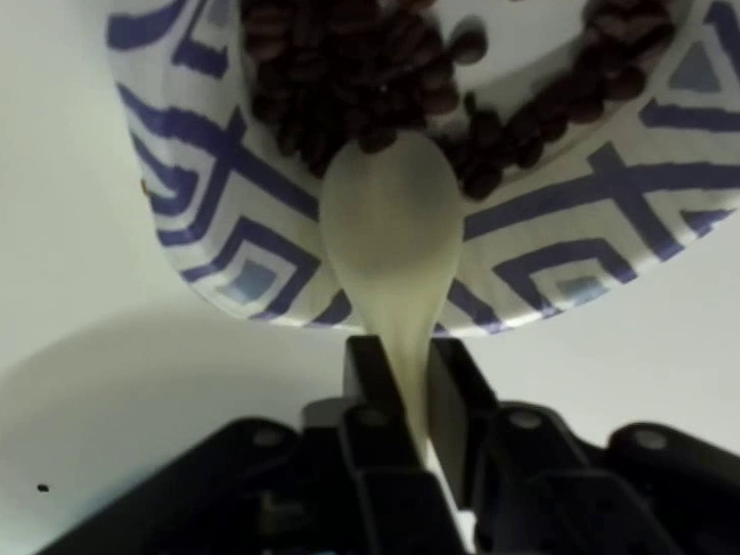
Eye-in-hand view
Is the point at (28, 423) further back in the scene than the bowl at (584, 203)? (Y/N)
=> Y
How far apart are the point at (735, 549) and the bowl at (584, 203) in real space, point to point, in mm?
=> 103 mm
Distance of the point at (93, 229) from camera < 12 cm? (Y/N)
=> N
